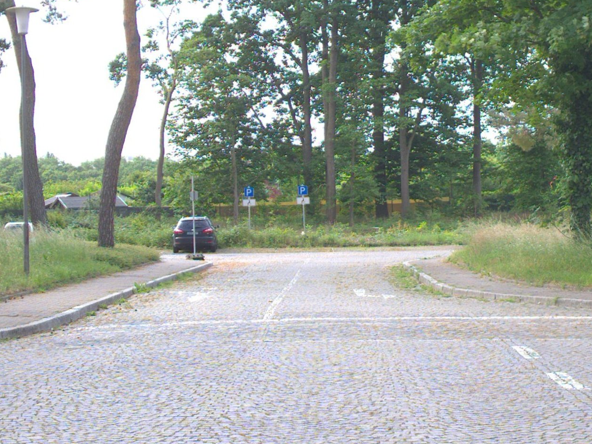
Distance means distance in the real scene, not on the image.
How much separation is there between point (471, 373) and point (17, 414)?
15.2 feet

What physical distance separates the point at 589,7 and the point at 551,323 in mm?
11341

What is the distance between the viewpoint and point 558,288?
2998cm

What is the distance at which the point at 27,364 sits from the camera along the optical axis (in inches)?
654

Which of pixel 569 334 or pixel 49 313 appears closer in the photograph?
pixel 569 334

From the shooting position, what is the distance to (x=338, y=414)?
11949 mm

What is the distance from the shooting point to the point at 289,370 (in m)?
15.4

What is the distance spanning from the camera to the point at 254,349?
17738 mm

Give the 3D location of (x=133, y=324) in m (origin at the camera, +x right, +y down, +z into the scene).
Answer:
(-2.39, 1.50, 23.94)

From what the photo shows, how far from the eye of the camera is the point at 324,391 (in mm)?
13578

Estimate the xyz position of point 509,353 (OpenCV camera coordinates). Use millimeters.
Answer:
(2289, 1397, 17324)

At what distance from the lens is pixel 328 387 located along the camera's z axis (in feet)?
45.7

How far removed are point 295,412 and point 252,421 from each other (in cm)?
58

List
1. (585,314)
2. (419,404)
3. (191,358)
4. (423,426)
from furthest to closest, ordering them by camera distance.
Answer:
1. (585,314)
2. (191,358)
3. (419,404)
4. (423,426)

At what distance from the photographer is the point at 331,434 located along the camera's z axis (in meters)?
10.9

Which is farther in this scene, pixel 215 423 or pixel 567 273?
pixel 567 273

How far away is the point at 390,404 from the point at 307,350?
5.22 m

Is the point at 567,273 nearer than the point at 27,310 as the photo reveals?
No

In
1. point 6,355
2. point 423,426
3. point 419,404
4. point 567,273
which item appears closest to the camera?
point 423,426

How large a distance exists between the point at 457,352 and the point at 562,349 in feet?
4.16

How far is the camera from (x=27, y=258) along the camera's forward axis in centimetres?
3184

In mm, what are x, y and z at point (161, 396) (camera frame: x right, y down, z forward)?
(-1107, 1425, 13376)

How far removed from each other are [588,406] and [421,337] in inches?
290
